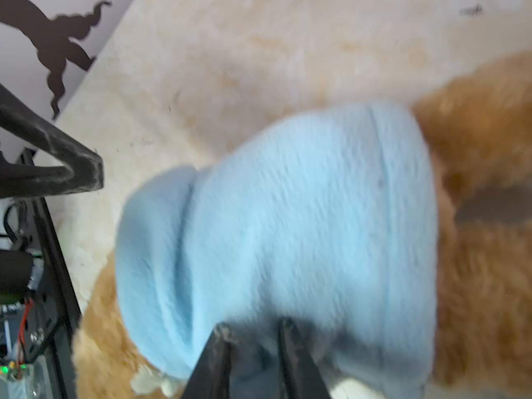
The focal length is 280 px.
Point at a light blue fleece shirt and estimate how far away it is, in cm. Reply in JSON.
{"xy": [297, 232], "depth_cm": 8.9}
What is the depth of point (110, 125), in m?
0.409
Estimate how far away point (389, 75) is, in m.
0.208
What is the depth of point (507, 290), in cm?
8.4
